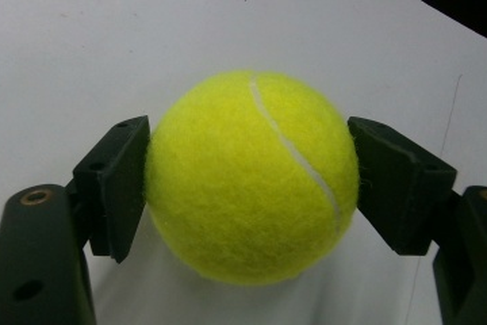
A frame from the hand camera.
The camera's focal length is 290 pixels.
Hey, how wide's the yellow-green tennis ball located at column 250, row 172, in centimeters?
6.5
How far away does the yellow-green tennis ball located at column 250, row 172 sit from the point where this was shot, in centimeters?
7.6
